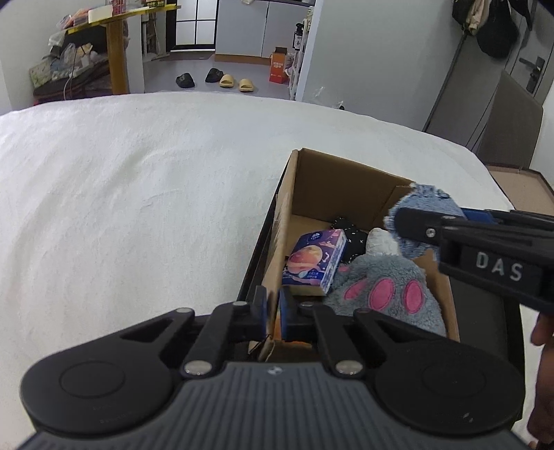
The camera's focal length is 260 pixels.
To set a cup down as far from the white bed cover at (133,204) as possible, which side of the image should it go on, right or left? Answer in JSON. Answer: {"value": "right"}
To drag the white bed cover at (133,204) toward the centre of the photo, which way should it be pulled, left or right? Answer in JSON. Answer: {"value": "right"}
